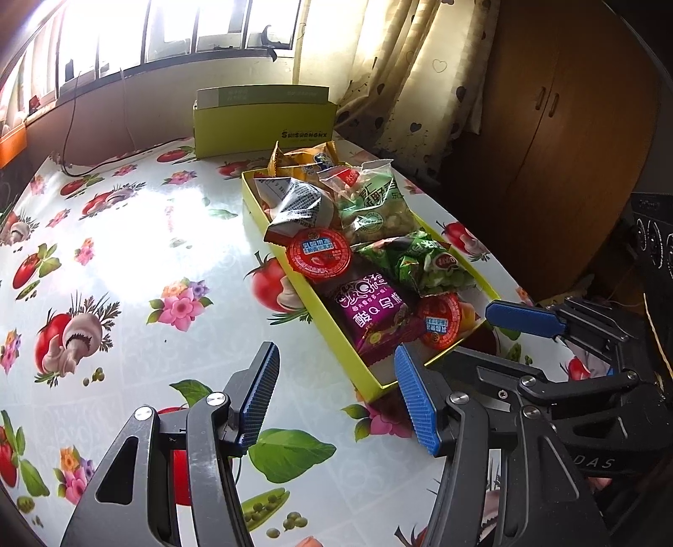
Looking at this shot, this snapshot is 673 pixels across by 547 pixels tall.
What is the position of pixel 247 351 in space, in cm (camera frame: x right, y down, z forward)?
(-6.2, 4.9, 17.4)

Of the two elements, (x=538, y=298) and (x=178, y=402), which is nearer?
(x=178, y=402)

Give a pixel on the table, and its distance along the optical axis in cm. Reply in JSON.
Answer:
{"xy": [126, 236], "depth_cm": 22.8}

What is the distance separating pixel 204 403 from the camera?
0.237 ft

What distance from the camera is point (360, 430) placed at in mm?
149

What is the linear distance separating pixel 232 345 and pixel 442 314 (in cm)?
15.6

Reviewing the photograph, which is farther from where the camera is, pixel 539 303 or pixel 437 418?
pixel 539 303

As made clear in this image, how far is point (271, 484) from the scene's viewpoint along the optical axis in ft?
0.380

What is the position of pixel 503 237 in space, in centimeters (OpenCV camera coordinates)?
(64.7, -17.5, 82.7)

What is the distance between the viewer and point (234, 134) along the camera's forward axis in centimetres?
38.5

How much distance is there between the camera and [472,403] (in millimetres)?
71

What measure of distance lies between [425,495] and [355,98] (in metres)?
0.823

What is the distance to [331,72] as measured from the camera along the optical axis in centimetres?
48.2

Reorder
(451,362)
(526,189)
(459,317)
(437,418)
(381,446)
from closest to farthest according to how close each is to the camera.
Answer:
(437,418), (451,362), (381,446), (459,317), (526,189)

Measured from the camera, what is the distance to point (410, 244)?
179 millimetres

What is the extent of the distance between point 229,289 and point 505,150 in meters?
1.000

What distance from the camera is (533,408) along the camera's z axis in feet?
0.202

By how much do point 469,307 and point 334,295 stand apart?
111 mm
